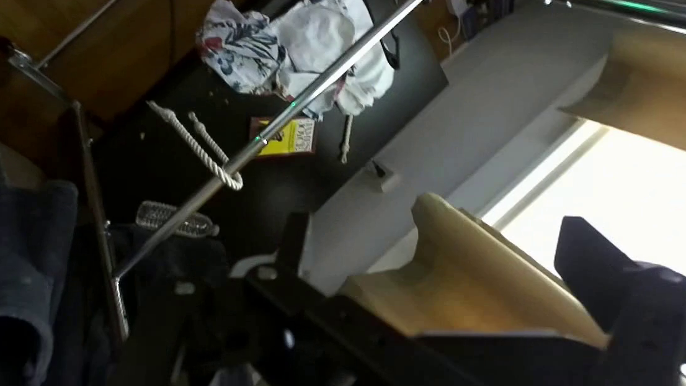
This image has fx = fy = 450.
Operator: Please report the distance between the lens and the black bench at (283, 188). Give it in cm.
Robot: Approx. 127 centimeters.
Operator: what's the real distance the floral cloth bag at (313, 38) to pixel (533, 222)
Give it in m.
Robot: Approx. 0.73 meters.
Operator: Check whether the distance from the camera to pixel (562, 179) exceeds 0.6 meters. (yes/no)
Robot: Yes.
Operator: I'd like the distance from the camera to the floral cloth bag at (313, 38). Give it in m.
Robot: Approx. 1.04 meters.
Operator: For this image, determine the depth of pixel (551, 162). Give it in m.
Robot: Approx. 1.27 meters.
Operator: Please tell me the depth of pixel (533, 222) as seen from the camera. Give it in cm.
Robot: Approx. 120 centimeters.
